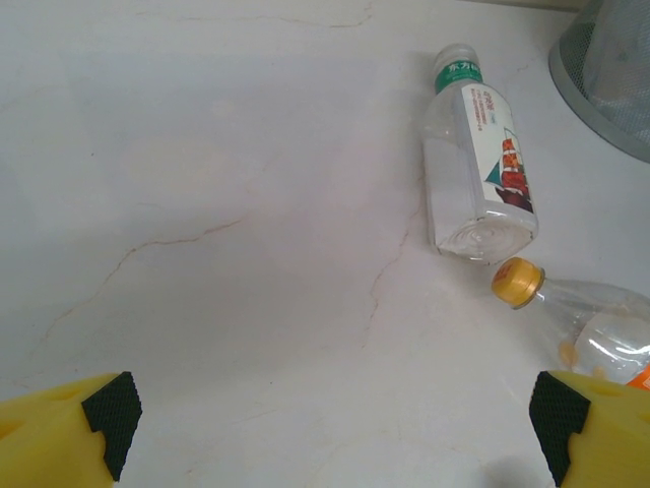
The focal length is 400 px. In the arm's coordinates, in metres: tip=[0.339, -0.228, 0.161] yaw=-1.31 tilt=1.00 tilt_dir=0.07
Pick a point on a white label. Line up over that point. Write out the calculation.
White label: pixel (498, 151)
Going straight down, the gripper lands at: (259, 438)
Offset right in the image ≈ 0.139 m
Offset up in the image ≈ 0.170 m
Image right, in the arm's axes = (cos(yaw), sin(yaw)) = (cos(-1.31), sin(-1.31)) = (0.258, -0.966)
Image up, in the arm's axes = (-sin(yaw), cos(yaw)) = (0.966, 0.258)
Move = offset right * image right + offset up * image up = 0.139 * (0.258, -0.966) + 0.170 * (0.966, 0.258) = (0.200, -0.090) m
New position = tip + move = (0.339, -0.228) + (0.200, -0.090) = (0.539, -0.318) m
Distance to move = sqrt(0.200^2 + (-0.090)^2) = 0.219 m
Lined up before the move (within 0.02 m)? 0.219 >= 0.02, so no
